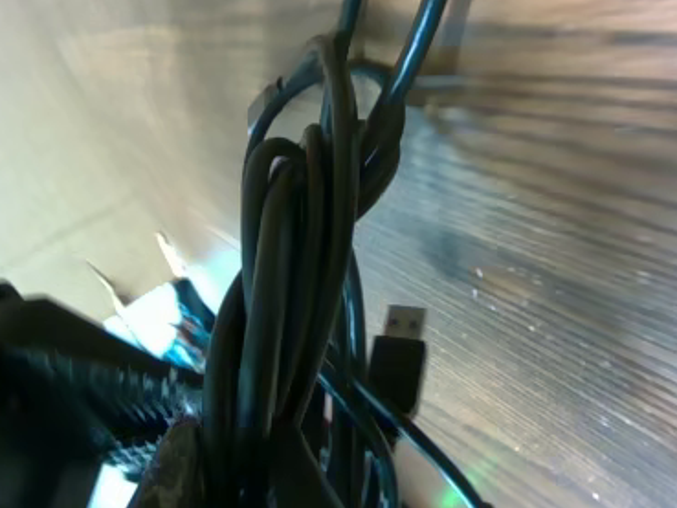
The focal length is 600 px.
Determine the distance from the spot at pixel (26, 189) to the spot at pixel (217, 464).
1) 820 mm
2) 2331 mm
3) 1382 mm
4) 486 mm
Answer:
1) 820 mm
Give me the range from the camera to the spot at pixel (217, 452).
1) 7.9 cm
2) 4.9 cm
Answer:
1) 7.9 cm
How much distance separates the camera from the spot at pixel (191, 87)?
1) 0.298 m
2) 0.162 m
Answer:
1) 0.298 m
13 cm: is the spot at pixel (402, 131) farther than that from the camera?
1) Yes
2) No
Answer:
1) Yes
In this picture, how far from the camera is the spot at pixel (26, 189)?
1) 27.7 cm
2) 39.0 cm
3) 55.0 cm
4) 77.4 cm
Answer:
4) 77.4 cm
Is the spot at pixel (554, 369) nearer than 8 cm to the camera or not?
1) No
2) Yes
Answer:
1) No
